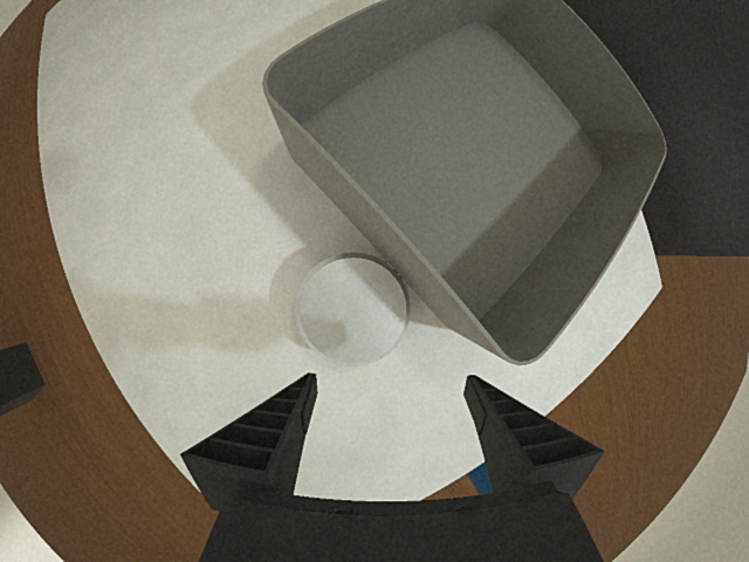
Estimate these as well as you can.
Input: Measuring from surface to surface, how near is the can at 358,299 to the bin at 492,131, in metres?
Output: 0.004
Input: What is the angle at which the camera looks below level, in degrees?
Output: 82
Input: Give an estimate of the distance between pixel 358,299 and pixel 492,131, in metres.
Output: 0.206
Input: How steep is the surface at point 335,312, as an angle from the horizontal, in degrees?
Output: 0
